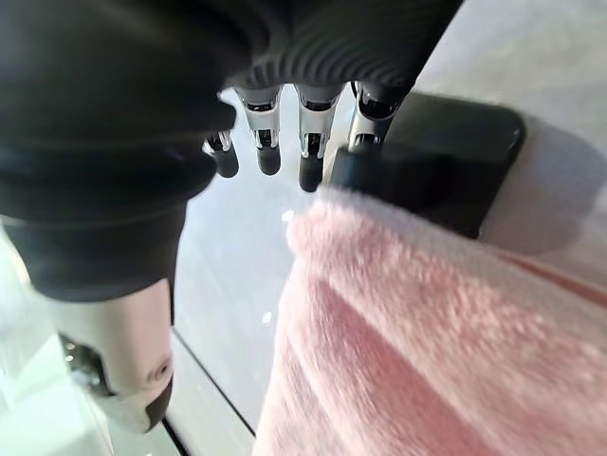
[request] What is the distance between the camera and the surface at (120,148)? I need it in millimeters.
[reply] 58 mm
[request] distance from the surface at (117,16) to the surface at (178,174)? I need it in millimeters.
[reply] 31 mm
[request] Pick the farther one: the surface at (264,51) or the surface at (183,313).
[reply] the surface at (183,313)
[request] how far away is the surface at (117,16) from the camera in this shot
I need it in millimeters.
[reply] 45 mm
[request] Estimate the true distance between the surface at (597,442) and the surface at (264,51). I need it in millimeters.
[reply] 170 mm
